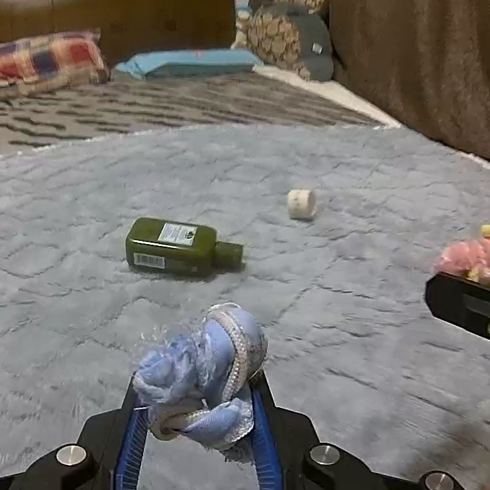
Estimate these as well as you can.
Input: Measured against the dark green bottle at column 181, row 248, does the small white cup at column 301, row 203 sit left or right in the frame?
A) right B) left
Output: A
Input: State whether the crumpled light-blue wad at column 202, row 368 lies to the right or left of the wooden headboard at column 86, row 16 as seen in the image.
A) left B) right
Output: B
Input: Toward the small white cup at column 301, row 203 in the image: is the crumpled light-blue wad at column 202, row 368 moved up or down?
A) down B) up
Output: B
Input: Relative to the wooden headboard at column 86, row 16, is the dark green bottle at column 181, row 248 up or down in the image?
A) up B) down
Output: B
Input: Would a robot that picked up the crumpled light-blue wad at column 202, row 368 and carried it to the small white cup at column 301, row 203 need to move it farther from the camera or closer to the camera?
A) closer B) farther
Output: B
